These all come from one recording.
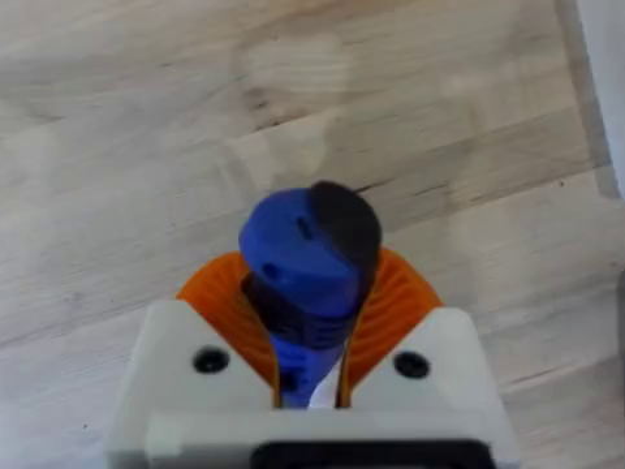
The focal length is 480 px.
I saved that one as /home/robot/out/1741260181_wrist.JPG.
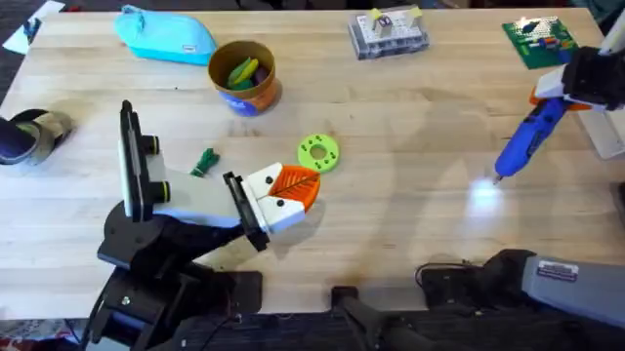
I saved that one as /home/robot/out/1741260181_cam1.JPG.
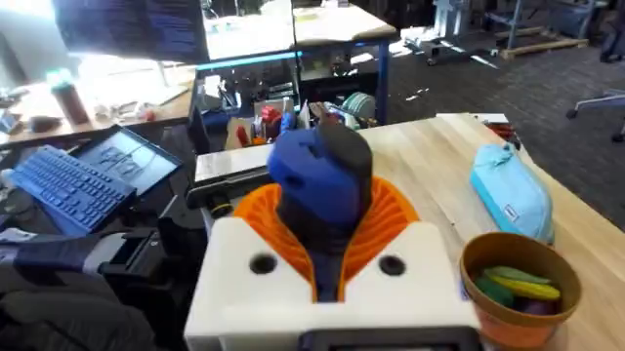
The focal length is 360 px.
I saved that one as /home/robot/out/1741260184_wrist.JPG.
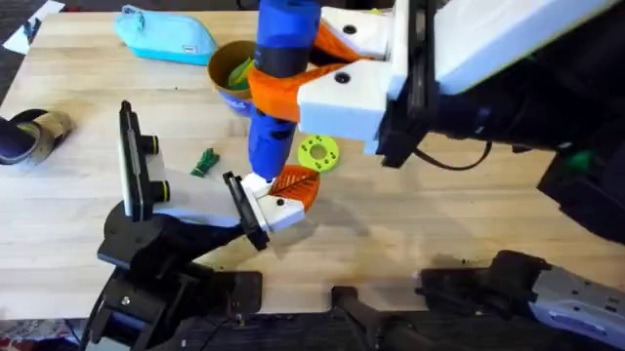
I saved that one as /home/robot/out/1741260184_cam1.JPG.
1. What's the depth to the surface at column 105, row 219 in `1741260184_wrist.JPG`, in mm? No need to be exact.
About 788 mm
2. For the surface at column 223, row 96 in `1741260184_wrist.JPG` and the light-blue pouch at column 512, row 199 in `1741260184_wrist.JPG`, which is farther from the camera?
The surface at column 223, row 96 in `1741260184_wrist.JPG`
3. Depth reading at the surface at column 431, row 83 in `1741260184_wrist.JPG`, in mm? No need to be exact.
About 3403 mm
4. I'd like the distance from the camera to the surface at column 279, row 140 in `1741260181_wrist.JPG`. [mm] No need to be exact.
About 322 mm
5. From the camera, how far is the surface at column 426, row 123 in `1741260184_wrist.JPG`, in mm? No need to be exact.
About 1086 mm
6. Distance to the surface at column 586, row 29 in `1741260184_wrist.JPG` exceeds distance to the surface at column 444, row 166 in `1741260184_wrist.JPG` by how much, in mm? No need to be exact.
About 2870 mm
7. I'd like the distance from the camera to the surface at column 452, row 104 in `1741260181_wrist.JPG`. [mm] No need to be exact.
About 322 mm
